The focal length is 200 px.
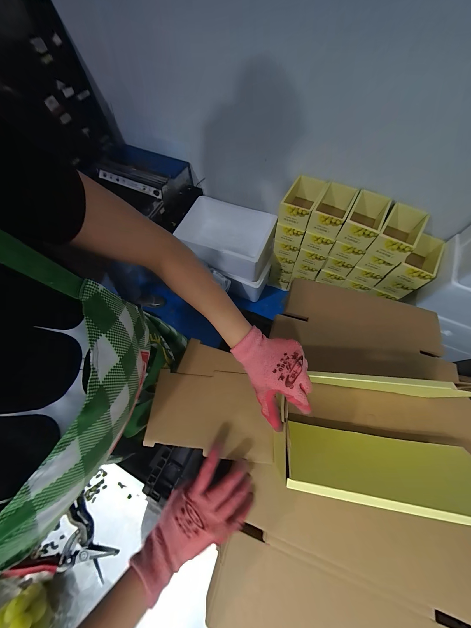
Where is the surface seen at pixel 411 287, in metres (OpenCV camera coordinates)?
(0.839, -0.125, 0.978)

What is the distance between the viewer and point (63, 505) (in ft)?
0.557

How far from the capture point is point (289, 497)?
1.037 feet

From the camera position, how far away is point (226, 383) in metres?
0.381

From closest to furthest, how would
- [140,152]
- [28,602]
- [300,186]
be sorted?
[28,602]
[300,186]
[140,152]

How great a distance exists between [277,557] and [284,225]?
1064mm

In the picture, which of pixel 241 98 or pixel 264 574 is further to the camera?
pixel 241 98

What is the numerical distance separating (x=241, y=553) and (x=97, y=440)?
0.924ft

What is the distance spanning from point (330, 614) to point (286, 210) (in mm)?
1082

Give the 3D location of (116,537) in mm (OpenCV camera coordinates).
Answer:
(-224, 419, 384)

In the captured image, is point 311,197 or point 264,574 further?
point 311,197

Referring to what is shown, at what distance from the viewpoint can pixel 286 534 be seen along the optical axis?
29.5 centimetres

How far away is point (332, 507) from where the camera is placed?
311 mm

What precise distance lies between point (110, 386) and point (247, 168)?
1.317 metres

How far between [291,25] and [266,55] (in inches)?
2.83

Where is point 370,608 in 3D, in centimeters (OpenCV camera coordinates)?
(17.0, 37.0, 25.8)

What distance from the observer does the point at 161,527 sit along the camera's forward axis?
0.271 meters

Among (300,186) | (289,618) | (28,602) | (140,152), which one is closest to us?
(289,618)

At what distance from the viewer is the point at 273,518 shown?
0.303 metres

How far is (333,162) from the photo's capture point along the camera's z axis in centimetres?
99.7

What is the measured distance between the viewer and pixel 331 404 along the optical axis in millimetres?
358

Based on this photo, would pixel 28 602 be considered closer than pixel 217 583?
No

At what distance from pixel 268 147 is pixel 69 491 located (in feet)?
4.057
